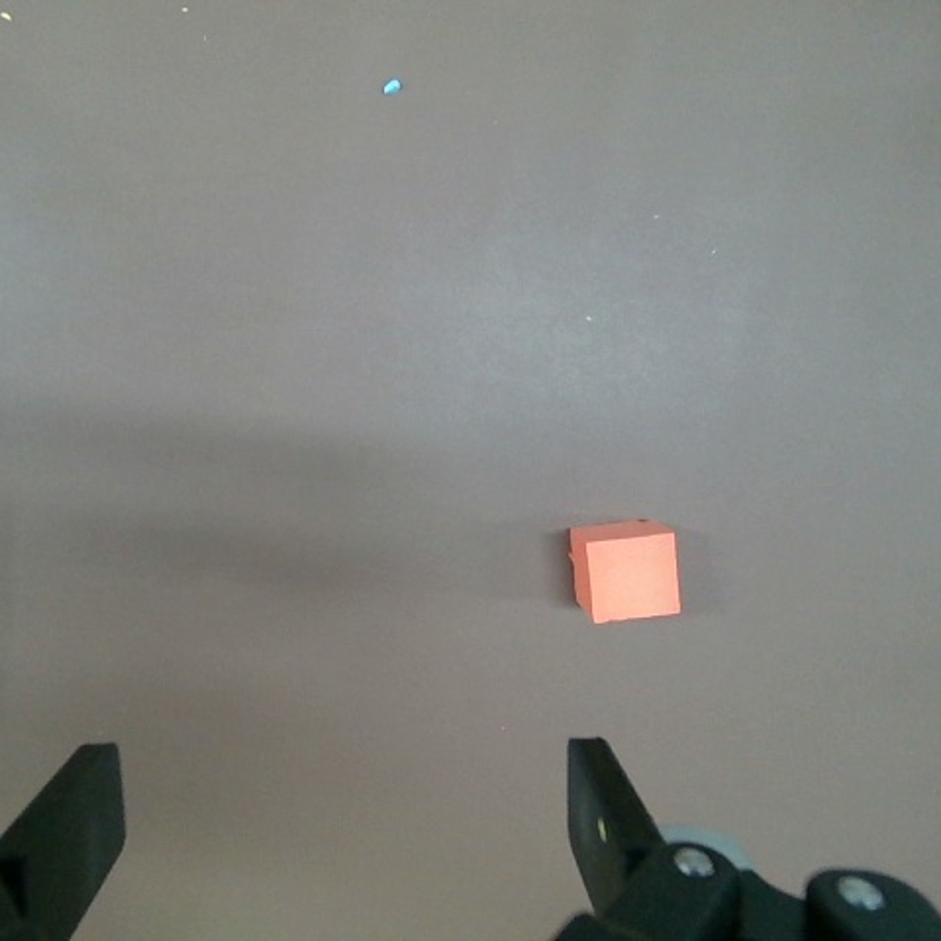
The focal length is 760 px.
Q: lateral offset of the orange block from the end effector's fingertips. I need it in cm.
right 17.0
Advance the TCP 23 centimetres along its approach direction: would it remain short of the orange block? True or false?
true
